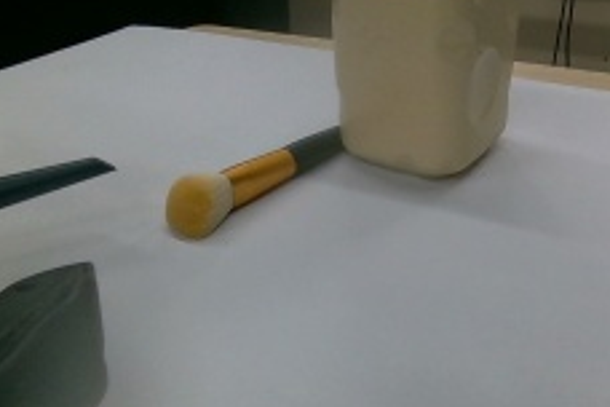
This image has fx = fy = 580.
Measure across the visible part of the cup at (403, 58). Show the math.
Physical size ≈ 9.5 cm
Endpoints: (335, 58), (512, 58)
Apparent size = 512 - 335 = 177 px
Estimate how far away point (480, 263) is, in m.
0.256
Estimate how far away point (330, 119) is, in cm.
40.5
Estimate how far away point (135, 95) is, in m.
0.477
